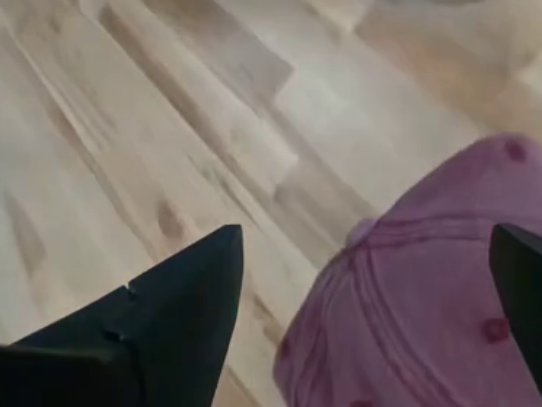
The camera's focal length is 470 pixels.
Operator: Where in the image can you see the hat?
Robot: 446,299
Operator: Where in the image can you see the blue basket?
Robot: I can't find the blue basket in this picture.
